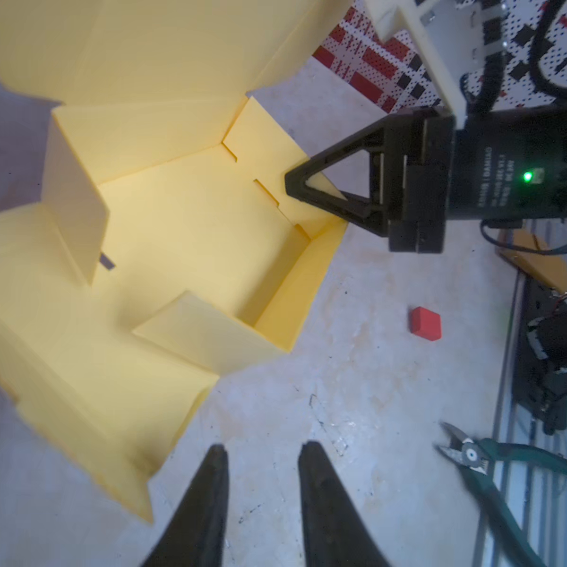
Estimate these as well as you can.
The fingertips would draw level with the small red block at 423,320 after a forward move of 26.0 cm.
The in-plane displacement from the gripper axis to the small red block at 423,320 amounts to 19.4 cm right and 12.6 cm down.
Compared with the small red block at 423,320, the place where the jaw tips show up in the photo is lower.
